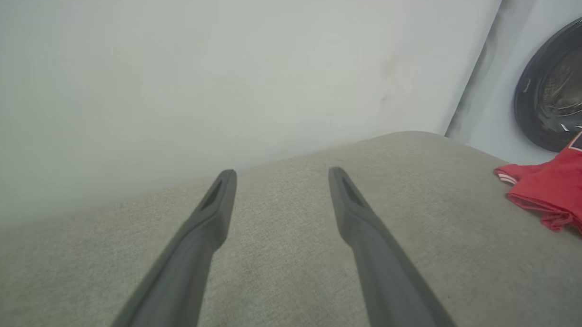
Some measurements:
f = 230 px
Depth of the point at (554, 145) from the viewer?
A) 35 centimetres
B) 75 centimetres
B) 75 centimetres
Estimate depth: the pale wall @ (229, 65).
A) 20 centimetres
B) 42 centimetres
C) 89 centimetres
B) 42 centimetres
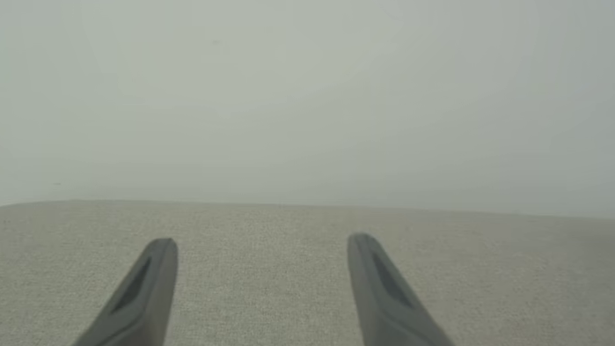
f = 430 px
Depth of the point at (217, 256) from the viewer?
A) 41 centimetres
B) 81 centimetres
A) 41 centimetres
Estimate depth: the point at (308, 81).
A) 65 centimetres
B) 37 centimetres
A) 65 centimetres
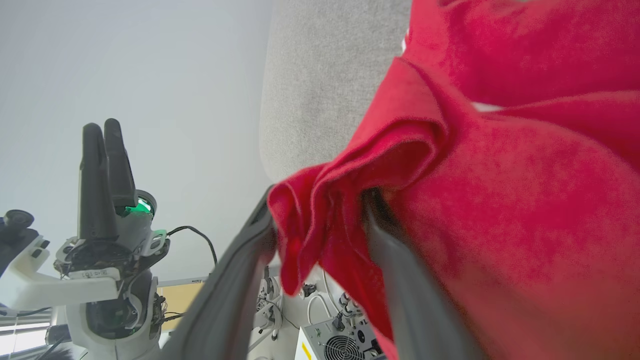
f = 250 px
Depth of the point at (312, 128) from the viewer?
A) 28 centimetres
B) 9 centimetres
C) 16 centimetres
A) 28 centimetres
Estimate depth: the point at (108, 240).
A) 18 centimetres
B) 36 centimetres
A) 18 centimetres
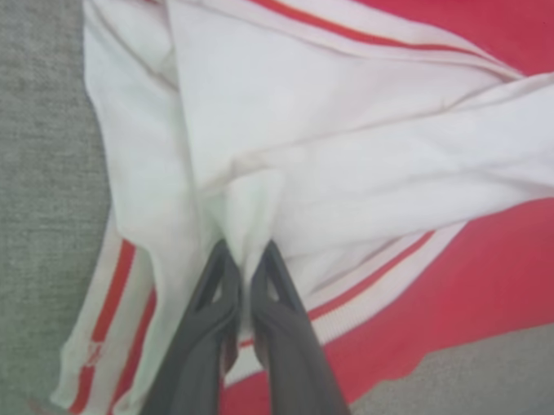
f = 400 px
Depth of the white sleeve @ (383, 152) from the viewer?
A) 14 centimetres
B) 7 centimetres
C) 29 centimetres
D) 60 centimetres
A) 14 centimetres
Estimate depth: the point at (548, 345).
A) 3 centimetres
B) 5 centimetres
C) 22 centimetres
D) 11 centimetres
C) 22 centimetres
